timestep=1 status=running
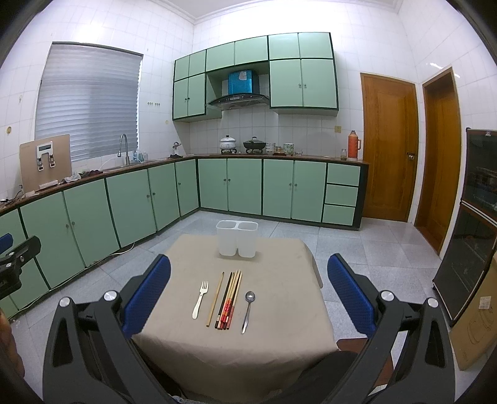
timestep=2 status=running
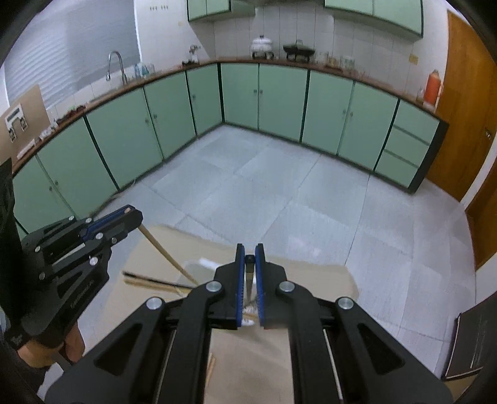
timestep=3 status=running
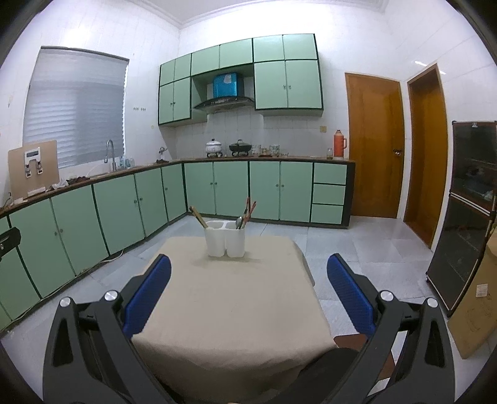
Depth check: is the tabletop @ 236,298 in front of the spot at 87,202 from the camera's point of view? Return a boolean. True
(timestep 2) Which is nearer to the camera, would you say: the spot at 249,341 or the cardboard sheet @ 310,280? The spot at 249,341
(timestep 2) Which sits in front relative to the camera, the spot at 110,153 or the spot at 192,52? The spot at 110,153
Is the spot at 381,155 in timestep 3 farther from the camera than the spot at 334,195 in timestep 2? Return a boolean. True
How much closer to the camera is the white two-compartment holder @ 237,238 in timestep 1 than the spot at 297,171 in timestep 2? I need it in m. 0.78 m
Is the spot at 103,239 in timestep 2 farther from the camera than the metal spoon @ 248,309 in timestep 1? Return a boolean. False
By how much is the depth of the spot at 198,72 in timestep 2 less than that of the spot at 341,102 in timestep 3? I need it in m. 0.65 m
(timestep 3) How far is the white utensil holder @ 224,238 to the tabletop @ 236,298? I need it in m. About 0.24 m
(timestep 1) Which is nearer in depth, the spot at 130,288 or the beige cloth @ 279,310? The spot at 130,288
